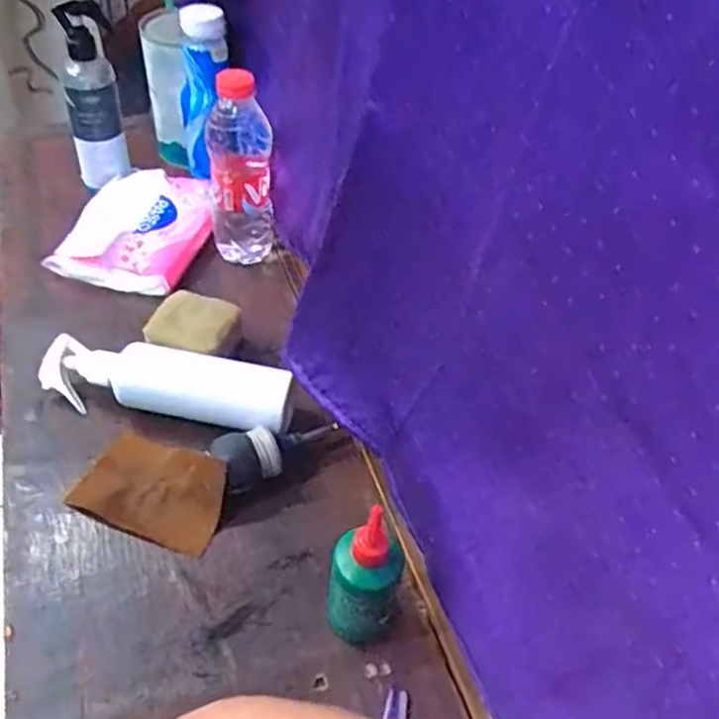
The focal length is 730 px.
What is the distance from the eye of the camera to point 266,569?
482mm

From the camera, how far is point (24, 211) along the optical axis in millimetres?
895

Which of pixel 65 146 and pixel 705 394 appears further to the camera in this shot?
pixel 65 146

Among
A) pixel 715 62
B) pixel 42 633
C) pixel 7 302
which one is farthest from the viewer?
pixel 7 302

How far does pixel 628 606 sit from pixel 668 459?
0.237 feet

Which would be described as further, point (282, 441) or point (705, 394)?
point (282, 441)

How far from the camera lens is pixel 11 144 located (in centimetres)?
86.8

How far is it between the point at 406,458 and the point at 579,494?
0.161m

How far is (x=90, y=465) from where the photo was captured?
53.5 cm

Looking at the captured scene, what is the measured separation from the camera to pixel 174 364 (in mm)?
562

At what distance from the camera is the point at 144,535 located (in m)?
0.495

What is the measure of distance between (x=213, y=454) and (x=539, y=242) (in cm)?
28.8

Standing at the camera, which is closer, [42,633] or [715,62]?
[715,62]

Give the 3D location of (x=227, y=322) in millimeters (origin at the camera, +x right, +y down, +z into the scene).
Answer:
(-109, -31, 596)

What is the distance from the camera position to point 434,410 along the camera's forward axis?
42.9cm

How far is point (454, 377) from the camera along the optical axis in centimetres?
40.8

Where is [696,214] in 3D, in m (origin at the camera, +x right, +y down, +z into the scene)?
(0.104, -0.045, 0.223)

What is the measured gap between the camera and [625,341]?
266 mm

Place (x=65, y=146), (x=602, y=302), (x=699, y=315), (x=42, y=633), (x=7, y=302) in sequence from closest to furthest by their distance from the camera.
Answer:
(x=699, y=315), (x=602, y=302), (x=42, y=633), (x=7, y=302), (x=65, y=146)

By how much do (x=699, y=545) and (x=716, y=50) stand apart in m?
0.156

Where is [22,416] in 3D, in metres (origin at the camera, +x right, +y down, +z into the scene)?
(-0.260, 0.044, 0.559)

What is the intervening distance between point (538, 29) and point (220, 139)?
41.9 centimetres

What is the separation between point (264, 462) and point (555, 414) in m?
0.255
